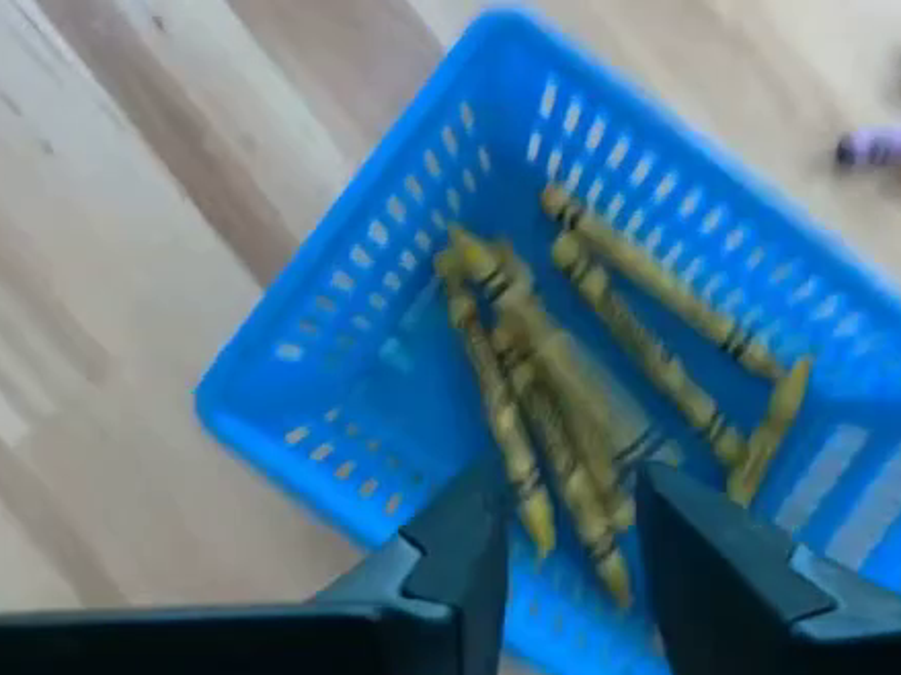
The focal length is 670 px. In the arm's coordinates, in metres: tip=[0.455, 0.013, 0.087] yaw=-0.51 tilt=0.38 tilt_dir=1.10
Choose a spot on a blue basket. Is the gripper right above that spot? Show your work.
Blue basket: at (331, 390)
Where the gripper would land: (565, 440)
Gap right in the image ≈ -0.065 m
Gap up in the image ≈ 0.014 m
Image right, in the arm's axes = (cos(yaw), sin(yaw)) = (cos(-0.51), sin(-0.51)) = (0.873, -0.488)
Image up, in the arm's axes = (-sin(yaw), cos(yaw)) = (0.488, 0.873)
Move = gap right × image right + gap up × image up = -0.065 × (0.873, -0.488) + 0.014 × (0.488, 0.873) = (-0.050, 0.044) m
New position = tip + move = (0.455, 0.013) + (-0.050, 0.044) = (0.405, 0.057) m
Length of the move = √((-0.050)² + 0.044²) = 0.067 m
Lined up (within 0.02 m)? 0.067 ≥ 0.02, so no
